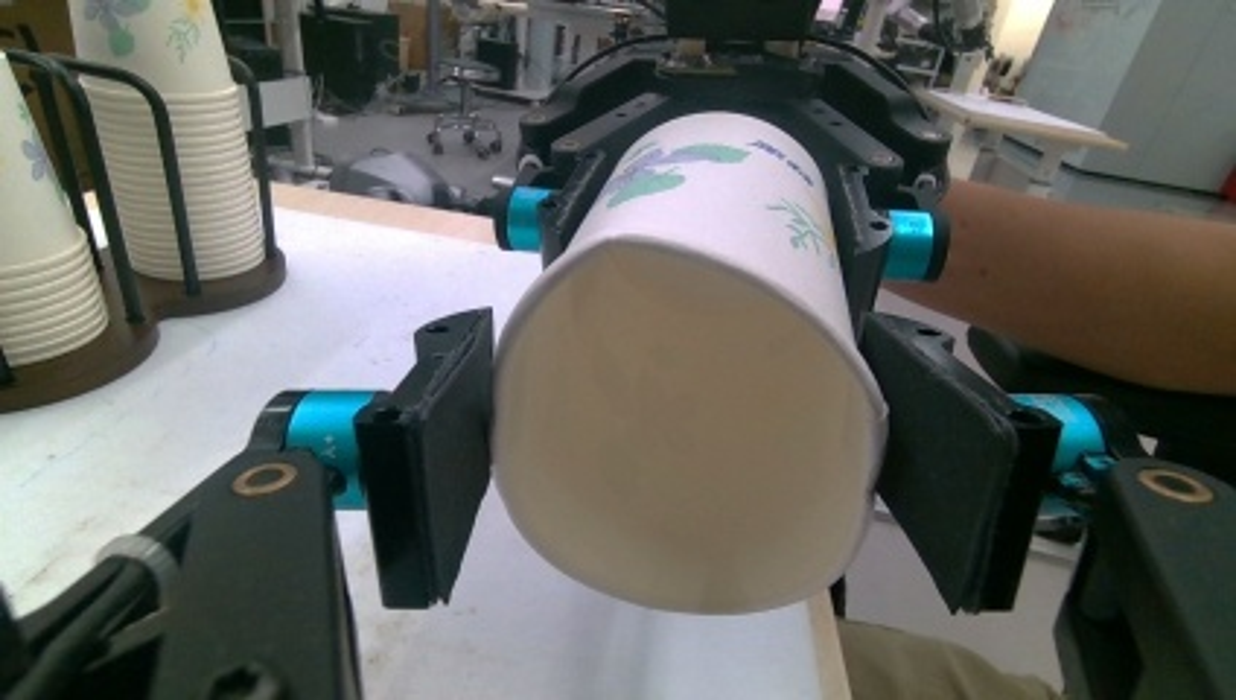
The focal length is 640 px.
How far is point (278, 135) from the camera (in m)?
2.759
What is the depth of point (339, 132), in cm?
327.4
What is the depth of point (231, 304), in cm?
36.9
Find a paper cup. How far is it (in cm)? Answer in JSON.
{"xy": [689, 403], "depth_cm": 8.5}
